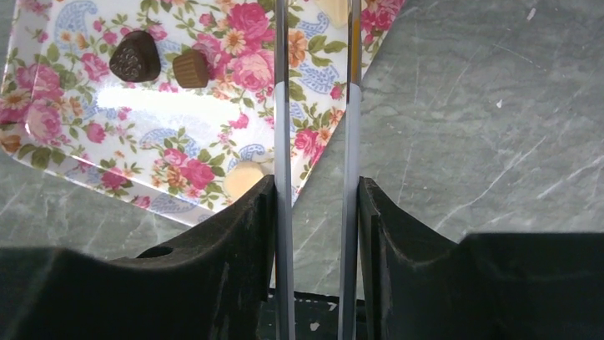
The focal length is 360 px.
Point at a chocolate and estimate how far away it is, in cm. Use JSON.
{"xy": [133, 64], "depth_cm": 23.5}
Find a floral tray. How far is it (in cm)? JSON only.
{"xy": [146, 141], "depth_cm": 27.2}
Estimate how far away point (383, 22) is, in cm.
23.8
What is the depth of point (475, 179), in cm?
30.3
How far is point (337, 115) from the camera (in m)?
0.258
